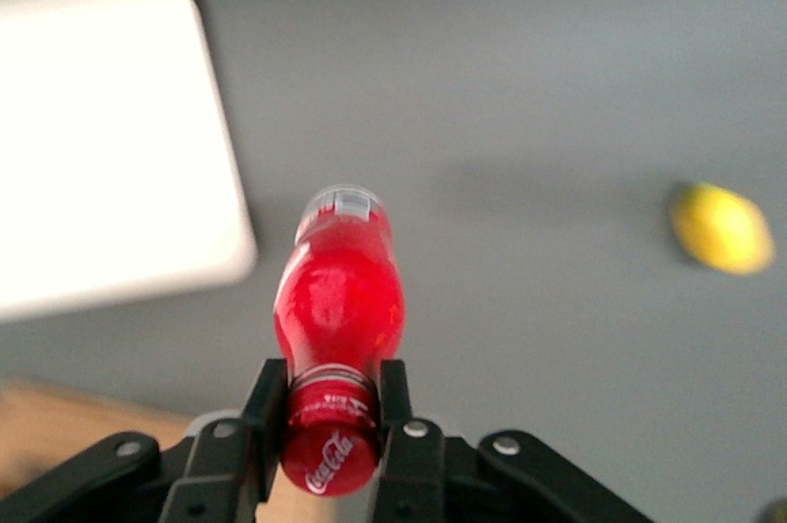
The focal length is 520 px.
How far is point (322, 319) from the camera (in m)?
0.172
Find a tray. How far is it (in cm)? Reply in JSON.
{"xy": [56, 141], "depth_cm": 44.8}
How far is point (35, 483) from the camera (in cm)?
9.5
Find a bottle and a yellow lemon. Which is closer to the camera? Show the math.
Bottle: at (338, 302), depth ~ 17.5 cm
Yellow lemon: at (722, 229), depth ~ 45.6 cm
Comparison: 17.5 < 45.6
Closer to the camera: bottle
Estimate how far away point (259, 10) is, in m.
0.426
